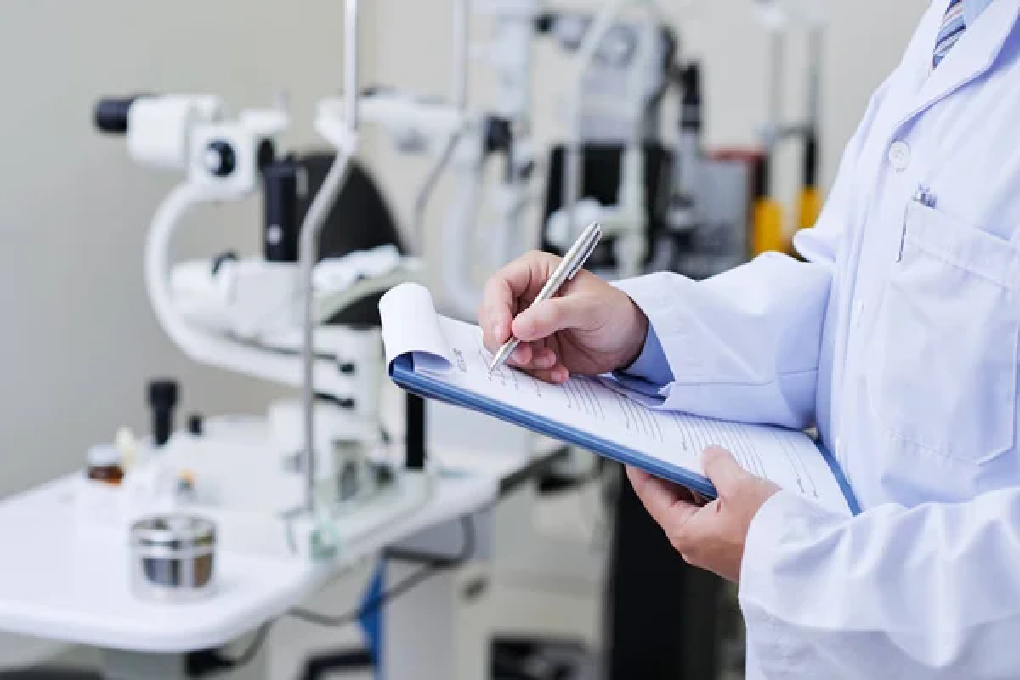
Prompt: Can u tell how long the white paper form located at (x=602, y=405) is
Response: I'd say 1.0ft.

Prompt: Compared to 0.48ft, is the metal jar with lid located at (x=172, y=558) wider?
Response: no

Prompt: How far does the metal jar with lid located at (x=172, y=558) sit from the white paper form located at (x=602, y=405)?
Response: Estimated: 1.8ft.

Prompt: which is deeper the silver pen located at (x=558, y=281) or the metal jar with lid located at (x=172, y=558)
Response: The metal jar with lid is the farther one.

